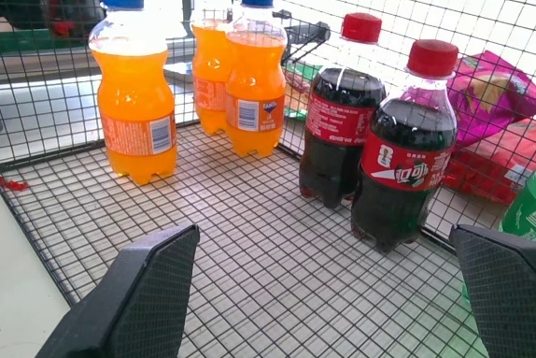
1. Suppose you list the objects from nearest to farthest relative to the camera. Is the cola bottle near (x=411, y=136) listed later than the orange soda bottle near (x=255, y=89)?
no
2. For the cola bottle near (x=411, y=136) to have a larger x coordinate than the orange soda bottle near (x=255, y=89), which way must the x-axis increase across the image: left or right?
right
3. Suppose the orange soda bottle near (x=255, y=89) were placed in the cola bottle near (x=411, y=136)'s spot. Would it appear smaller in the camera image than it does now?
no
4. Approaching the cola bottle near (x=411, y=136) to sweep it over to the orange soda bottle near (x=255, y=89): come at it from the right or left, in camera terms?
right
